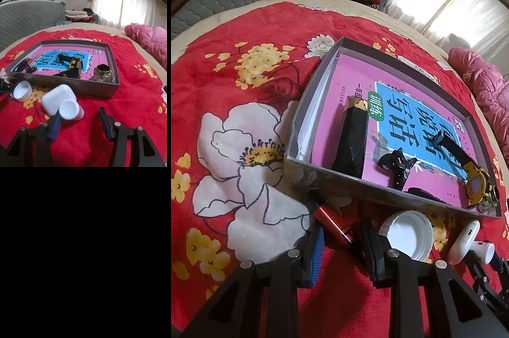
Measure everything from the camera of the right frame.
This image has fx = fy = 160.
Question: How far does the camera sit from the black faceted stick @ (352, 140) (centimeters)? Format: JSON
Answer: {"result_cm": 10.7}

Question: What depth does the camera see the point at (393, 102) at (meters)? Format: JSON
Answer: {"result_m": 0.183}

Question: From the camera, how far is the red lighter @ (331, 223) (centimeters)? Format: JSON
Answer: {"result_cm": 9.6}

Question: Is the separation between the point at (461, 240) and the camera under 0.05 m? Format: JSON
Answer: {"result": false}

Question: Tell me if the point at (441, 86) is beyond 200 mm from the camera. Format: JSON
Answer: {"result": true}

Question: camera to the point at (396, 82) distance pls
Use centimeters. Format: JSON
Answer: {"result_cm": 21.3}

